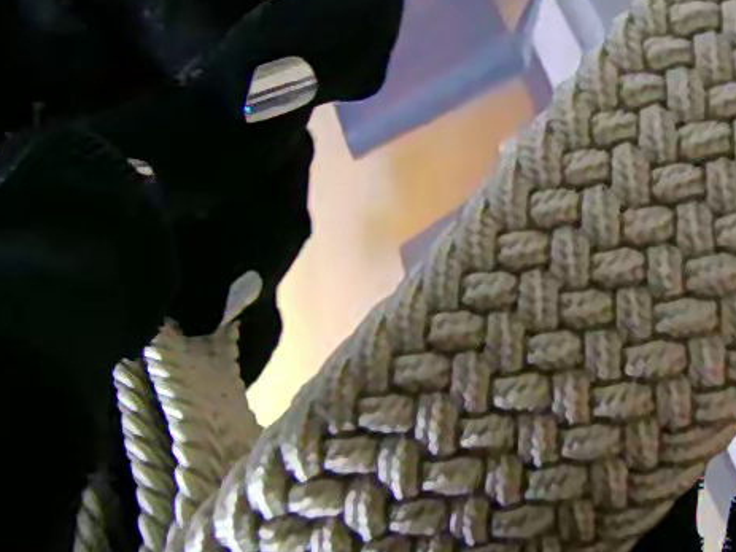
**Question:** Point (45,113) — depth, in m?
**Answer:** 0.199 metres

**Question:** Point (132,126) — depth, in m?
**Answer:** 0.146 metres

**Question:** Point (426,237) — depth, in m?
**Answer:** 0.543 metres

